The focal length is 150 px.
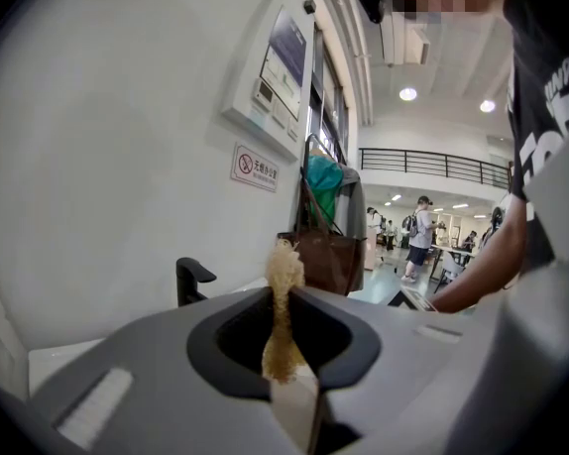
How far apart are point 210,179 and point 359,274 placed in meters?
0.74

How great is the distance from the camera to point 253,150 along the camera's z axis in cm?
47.4

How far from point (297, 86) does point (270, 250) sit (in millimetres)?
815

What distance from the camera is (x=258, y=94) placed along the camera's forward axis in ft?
1.18

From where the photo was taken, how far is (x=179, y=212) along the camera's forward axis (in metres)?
0.30

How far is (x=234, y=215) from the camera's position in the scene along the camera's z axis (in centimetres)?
45.8

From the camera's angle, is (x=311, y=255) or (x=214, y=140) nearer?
(x=214, y=140)

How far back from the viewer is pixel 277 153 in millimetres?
594

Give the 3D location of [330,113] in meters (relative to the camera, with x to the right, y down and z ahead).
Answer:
(0.768, -1.805, 1.975)

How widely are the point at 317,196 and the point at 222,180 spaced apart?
588 mm

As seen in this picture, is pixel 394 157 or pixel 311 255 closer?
pixel 311 255

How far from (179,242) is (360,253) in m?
0.65

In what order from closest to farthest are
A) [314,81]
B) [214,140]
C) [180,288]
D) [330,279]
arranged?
[180,288]
[214,140]
[330,279]
[314,81]

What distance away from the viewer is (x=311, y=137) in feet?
2.49

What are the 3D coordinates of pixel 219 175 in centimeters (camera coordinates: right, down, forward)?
(-18.1, -14.4, 38.1)

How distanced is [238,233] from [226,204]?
4.33 inches

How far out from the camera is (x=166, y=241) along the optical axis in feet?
0.93

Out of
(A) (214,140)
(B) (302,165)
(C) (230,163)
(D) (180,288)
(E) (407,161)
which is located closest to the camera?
(D) (180,288)

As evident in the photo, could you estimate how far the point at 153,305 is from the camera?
26.2 cm

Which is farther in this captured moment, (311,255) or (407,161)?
(407,161)

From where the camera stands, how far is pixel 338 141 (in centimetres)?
269.5

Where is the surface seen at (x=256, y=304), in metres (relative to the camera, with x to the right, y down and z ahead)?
(-0.017, 0.049, 0.088)

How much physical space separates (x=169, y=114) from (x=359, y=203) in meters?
0.89
